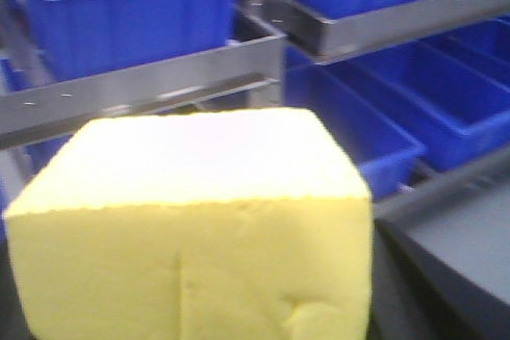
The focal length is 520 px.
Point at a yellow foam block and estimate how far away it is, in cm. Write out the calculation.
Pixel: (190, 250)
Edges: (8, 245), (372, 245)
Size in the image = 372 - 8 = 364 px
Actual size ≈ 5.8 cm
Depth = focal length · actual size / size in the image = 520 · 5.8 / 364 = 8.3 cm
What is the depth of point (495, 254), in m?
1.741
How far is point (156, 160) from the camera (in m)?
0.092
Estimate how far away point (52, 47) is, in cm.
81.7
